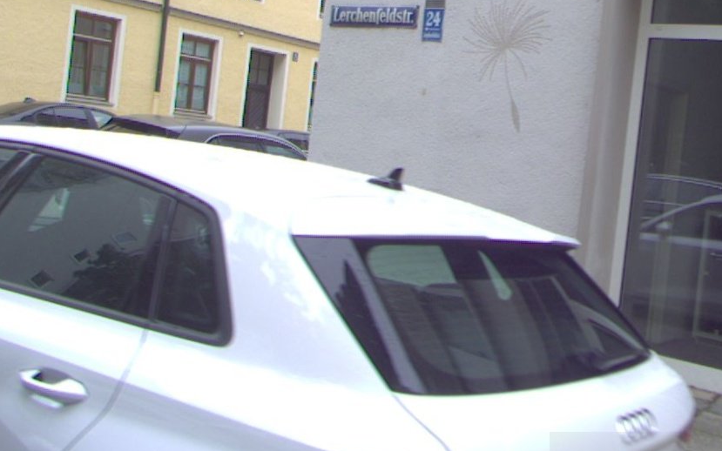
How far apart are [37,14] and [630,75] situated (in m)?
17.4

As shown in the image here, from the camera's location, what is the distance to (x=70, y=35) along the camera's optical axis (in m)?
20.8

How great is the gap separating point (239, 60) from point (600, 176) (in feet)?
65.1

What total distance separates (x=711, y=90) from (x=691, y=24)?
1702 mm

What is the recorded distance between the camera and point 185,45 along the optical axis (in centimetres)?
2342

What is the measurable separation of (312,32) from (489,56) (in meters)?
20.6

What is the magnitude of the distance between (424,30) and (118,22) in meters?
16.7

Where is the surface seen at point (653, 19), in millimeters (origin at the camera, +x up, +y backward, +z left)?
(1366, -5614, -2007)

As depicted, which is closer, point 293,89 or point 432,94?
point 432,94

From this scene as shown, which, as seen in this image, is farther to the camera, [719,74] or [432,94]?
[719,74]

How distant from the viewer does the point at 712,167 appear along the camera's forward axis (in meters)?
7.11

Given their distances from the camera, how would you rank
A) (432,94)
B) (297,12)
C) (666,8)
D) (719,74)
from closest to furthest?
1. (666,8)
2. (432,94)
3. (719,74)
4. (297,12)

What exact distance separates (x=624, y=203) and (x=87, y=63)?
1817 cm

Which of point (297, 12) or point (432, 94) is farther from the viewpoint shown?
point (297, 12)

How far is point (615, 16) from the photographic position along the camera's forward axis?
5.39 m

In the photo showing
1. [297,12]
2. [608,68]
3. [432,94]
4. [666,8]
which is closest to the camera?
[608,68]

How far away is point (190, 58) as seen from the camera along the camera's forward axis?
23445 millimetres

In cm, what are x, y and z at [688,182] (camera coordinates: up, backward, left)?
(33, -681, -271)

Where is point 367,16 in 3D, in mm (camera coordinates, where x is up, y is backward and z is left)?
(1629, -6977, -62)

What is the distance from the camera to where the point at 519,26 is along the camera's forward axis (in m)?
6.01

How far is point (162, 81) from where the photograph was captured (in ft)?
74.3

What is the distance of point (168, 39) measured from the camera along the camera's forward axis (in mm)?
22708

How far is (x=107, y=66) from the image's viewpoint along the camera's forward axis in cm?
2206
